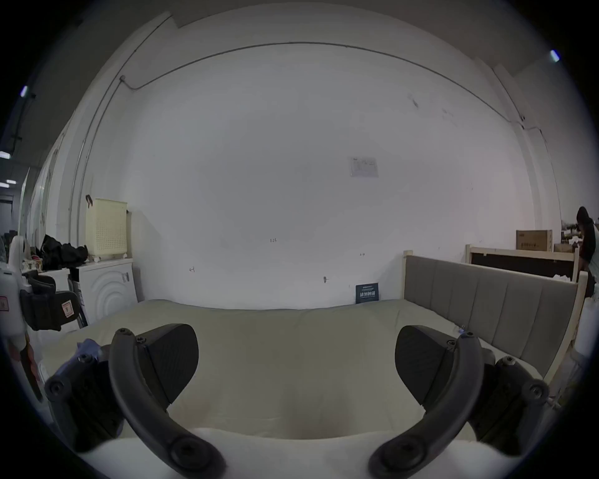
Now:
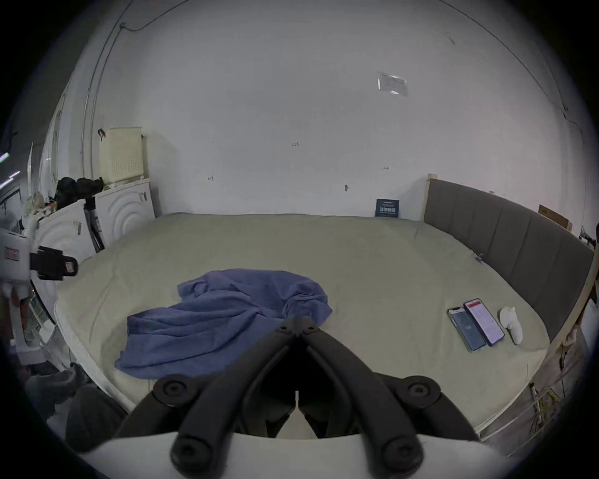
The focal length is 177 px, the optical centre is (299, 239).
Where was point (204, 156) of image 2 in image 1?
[186, 246]
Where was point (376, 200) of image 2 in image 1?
[355, 286]
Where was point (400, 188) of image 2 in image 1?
[377, 270]
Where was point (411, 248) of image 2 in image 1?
[392, 338]
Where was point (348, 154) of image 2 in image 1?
[324, 246]
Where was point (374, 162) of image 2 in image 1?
[350, 250]
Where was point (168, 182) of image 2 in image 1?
[150, 266]
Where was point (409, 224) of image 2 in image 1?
[391, 305]
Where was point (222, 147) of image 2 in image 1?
[203, 240]
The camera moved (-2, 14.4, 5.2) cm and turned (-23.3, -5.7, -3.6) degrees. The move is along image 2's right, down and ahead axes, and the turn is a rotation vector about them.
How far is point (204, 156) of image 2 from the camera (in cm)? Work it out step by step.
Same point in image 1: (186, 246)
Lens distortion: too large to triangulate
Estimated depth ~ 109.4 cm
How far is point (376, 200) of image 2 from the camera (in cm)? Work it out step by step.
Same point in image 1: (355, 286)
Lens distortion: too large to triangulate
Estimated depth ~ 112.2 cm
